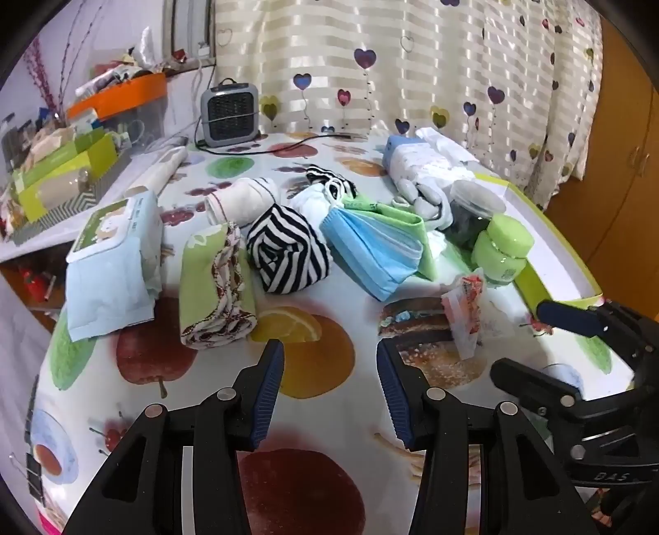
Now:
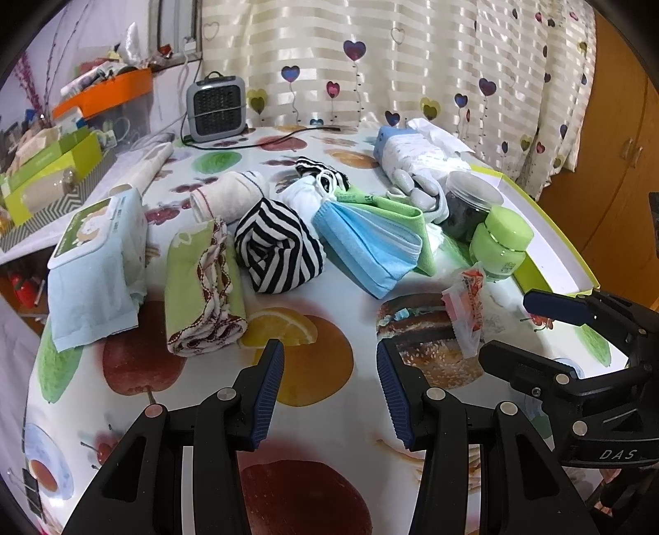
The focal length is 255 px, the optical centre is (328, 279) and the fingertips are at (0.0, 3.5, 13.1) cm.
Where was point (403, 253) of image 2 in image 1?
[405, 258]
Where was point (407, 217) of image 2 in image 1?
[409, 224]
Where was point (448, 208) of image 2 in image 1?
[452, 216]
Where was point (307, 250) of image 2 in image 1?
[315, 254]
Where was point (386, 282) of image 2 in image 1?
[389, 285]
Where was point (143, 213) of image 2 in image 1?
[158, 214]
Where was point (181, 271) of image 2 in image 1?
[196, 270]
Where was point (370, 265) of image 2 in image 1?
[373, 269]
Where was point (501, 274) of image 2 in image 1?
[501, 280]
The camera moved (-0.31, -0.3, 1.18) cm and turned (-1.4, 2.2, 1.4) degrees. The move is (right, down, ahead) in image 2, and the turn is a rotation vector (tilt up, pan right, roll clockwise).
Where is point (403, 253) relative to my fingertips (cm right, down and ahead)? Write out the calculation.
In image 1: (405, 258)
Lens distortion: small
Corrected for the turn = (405, 258) rotated by (1.4, -2.2, -1.4) degrees = (394, 250)
Parallax in x = 394 - 403 = -9 px, too small to triangulate
Depth ~ 16.9 cm
Right of the camera ~ 5.2 cm
Down from the camera ~ -1.8 cm
Offset = (right, down, depth) - fingertips = (5.2, -1.8, 16.9) - (0.0, 3.5, 13.1) = (5.2, -5.3, 3.8) cm
Between the fingers? no
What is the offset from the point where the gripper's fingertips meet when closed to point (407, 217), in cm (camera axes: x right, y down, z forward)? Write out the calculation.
In image 1: (409, 224)
Lens distortion: small
Corrected for the turn = (409, 224) rotated by (1.4, -2.2, -1.4) degrees = (397, 216)
Parallax in x = 397 - 407 = -10 px
Pixels from centre = 397 - 328 = 69 px
Depth = (focal length * move right - pixels from centre * move ahead) / parallax = (255 * (-0.31) - 69 * 1.18) / (-10) = (-79.05 - 81.42) / (-10) = -160.47 / (-10) = 16.0 cm
Right of the camera ~ 5.2 cm
Down from the camera ~ -4.1 cm
Offset = (right, down, depth) - fingertips = (5.2, -4.1, 16.0) - (0.0, 3.5, 13.1) = (5.2, -7.6, 2.9) cm
Between the fingers? no
